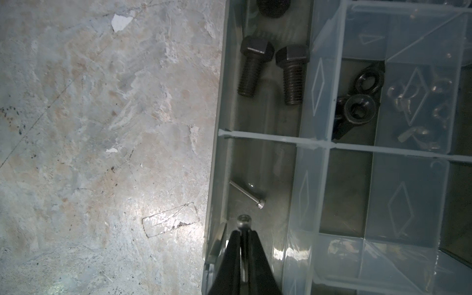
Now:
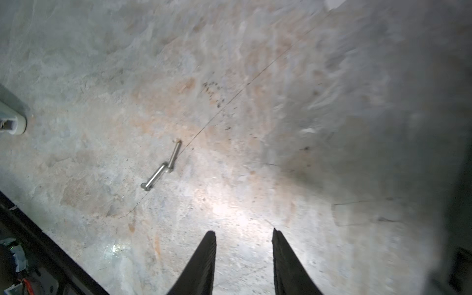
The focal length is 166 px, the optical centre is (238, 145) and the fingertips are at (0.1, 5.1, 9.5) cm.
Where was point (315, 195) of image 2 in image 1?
[125, 212]
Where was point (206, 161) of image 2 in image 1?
[14, 194]
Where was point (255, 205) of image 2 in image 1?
[72, 233]
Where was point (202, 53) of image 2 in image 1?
out of view
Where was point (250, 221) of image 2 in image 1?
[69, 250]
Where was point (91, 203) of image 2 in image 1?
out of view
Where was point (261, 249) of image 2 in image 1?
[84, 276]
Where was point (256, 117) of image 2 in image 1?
[61, 141]
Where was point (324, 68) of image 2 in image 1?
[118, 89]
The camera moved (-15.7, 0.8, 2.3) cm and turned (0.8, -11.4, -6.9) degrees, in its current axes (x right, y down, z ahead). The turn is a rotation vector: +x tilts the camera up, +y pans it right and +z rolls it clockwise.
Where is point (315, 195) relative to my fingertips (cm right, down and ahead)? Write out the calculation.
In image 1: (125, 212)
Lens distortion: small
Without the rotation = (125, 212) rotated by (-0.8, 11.4, 6.9) degrees = (161, 197)
Shift in x = 161 - 315 = -154 px
Pixels from centre = 161 - 238 = -77 px
Depth = (focal length · move right - pixels from centre · move ahead) / shift = (166 · (-15.7) - (-77) · 2.3) / (-154) = (-2606.2 - (-177.1)) / (-154) = -2429.1 / (-154) = 15.8 cm
Right of the camera ≈ 7.3 cm
Down from the camera ≈ 4.4 cm
Offset = (right, down, depth) - fingertips = (7.3, 4.4, 15.8) - (0.1, 5.1, 9.5) = (7.2, -0.7, 6.3) cm
Would closing now pinch that exact spot? no
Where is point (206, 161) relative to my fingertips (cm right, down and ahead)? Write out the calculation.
In image 1: (14, 194)
Lens distortion: small
Without the rotation = (14, 194) rotated by (-0.8, 11.4, 6.9) degrees = (85, 166)
Shift in x = 85 - 206 = -121 px
Pixels from centre = 85 - 238 = -153 px
Depth = (focal length · move right - pixels from centre · move ahead) / shift = (166 · (-15.7) - (-153) · 2.3) / (-121) = (-2606.2 - (-351.9)) / (-121) = -2254.3 / (-121) = 18.6 cm
Right of the camera ≈ -3.6 cm
Down from the camera ≈ 1.6 cm
Offset = (right, down, depth) - fingertips = (-3.6, 1.6, 18.6) - (0.1, 5.1, 9.5) = (-3.7, -3.5, 9.1) cm
Would closing now pinch that exact spot? no
